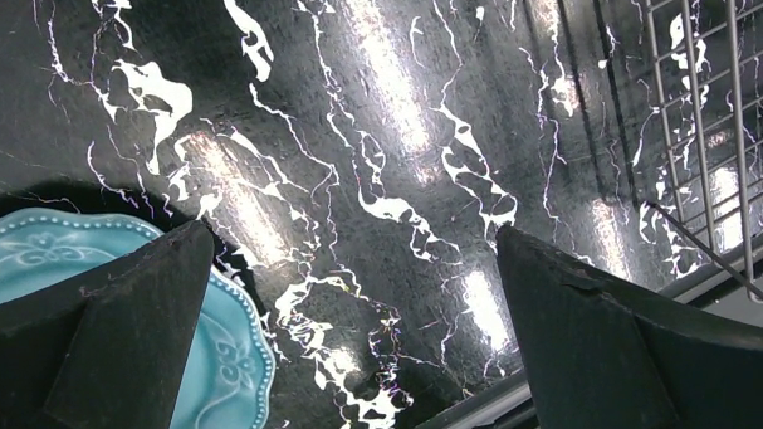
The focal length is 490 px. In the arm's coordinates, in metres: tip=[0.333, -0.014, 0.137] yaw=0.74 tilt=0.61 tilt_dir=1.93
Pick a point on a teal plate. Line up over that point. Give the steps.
Teal plate: at (29, 249)
Spot straight below the gripper: (299, 139)
Error right in the picture ≈ -0.133 m
Error up in the picture ≈ -0.042 m
Picture right, in the arm's axes = (cos(yaw), sin(yaw)) = (cos(0.74), sin(0.74)) = (0.738, 0.674)
Picture up, in the arm's axes = (-sin(yaw), cos(yaw)) = (-0.674, 0.738)
Move = error right * picture right + error up * picture up = -0.133 * (0.738, 0.674) + (-0.042) * (-0.674, 0.738) = (-0.070, -0.121) m
New position = tip + move = (0.333, -0.014) + (-0.070, -0.121) = (0.263, -0.135) m
Length of the move = sqrt((-0.070)^2 + (-0.121)^2) = 0.140 m
Lined up already (within 0.02 m)? 0.140 >= 0.02, so no
